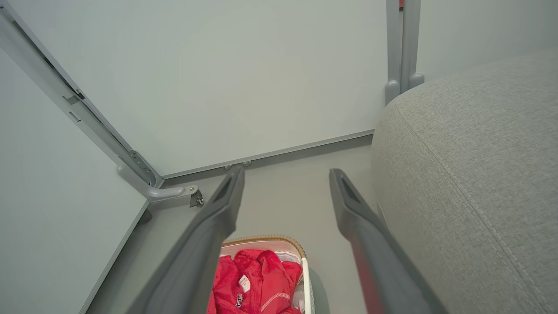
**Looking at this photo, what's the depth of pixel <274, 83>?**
64.5 cm.

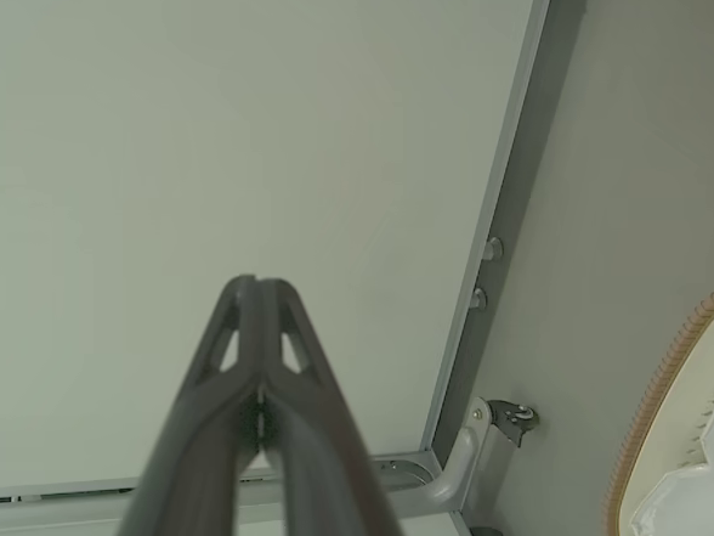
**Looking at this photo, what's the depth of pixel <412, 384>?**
98.7 cm.

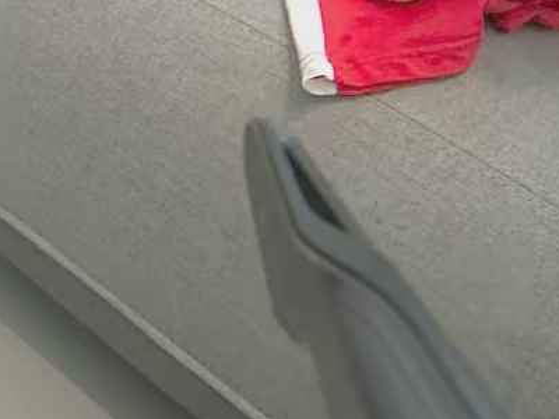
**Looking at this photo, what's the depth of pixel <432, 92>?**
39.6 cm.

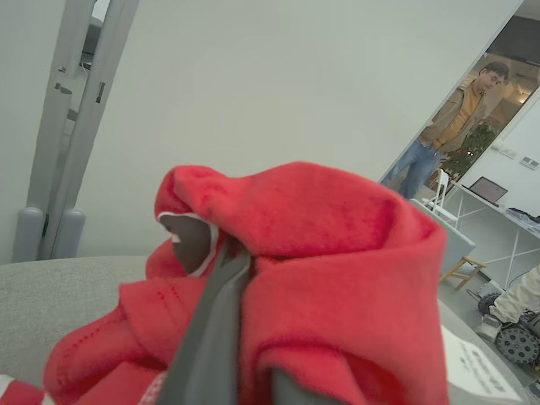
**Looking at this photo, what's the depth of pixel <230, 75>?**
53.4 cm.

